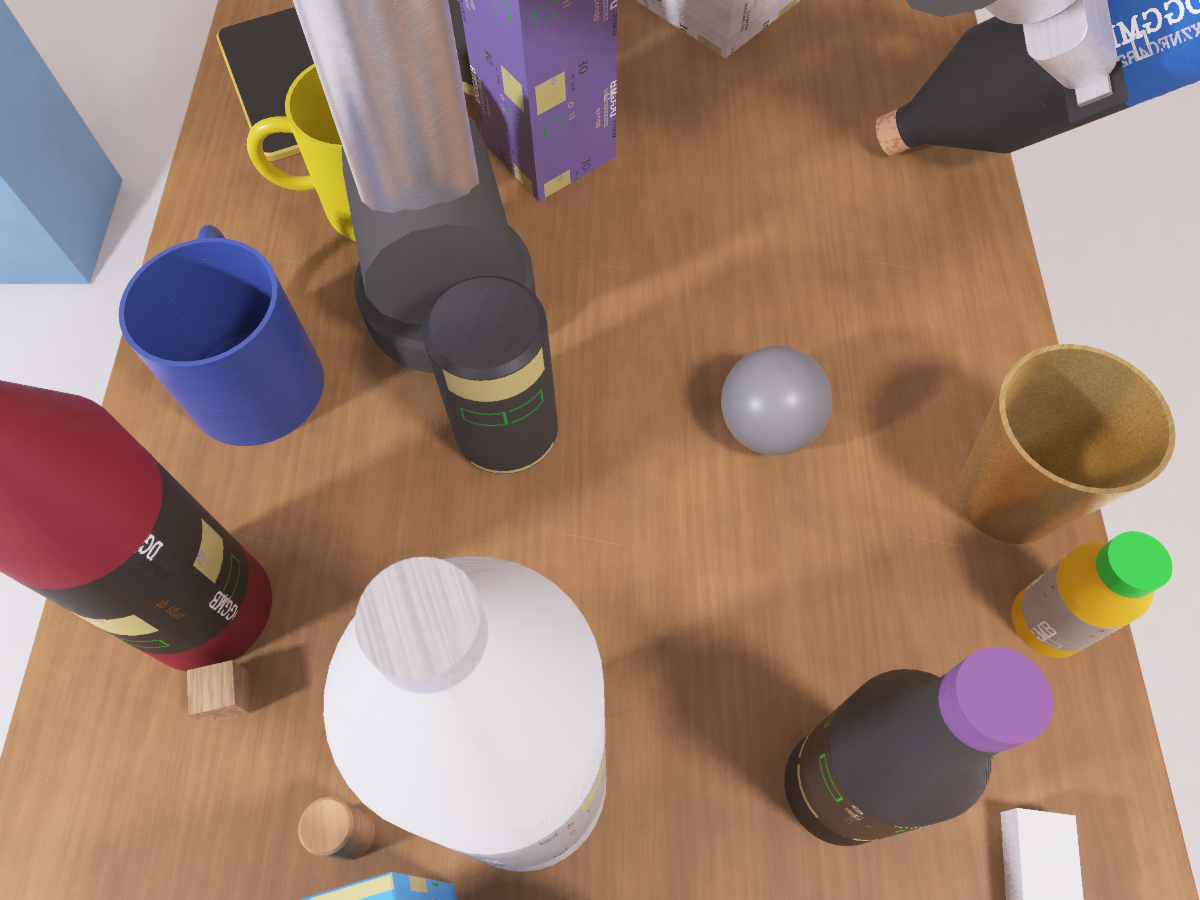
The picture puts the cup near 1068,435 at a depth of 545 mm.
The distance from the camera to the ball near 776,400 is 532 mm.
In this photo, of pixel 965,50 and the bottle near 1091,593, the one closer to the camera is the bottle near 1091,593.
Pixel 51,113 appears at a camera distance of 1348 mm.
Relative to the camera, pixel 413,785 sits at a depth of 258 mm.
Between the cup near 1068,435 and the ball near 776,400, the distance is 176 mm.
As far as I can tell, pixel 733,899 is 473 mm from the camera.
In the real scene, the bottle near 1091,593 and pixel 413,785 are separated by 360 mm, point to point.
